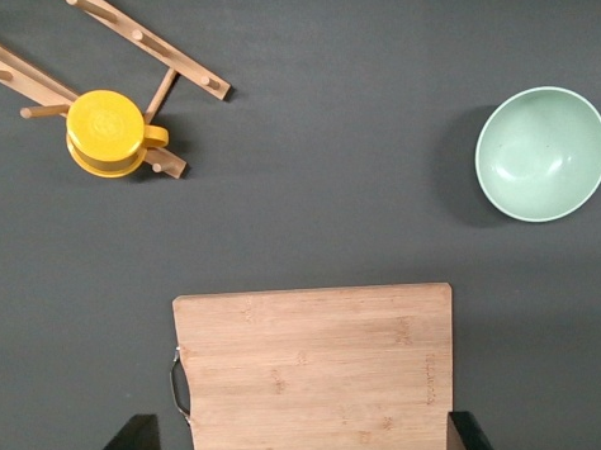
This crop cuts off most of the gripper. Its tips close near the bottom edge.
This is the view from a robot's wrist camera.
(1) teleop check: sideways distance from claw to the yellow cup, in centimetres? Leave out the unit. Use signs: + is left.
Solution: 19.9
(2) How far forward until the jaws are level with the yellow cup, in centimetres? Leave out the unit.
Solution: 30.3
(3) My camera shows the yellow cup; should I move up or down in this frame to point straight at it?
Solution: up
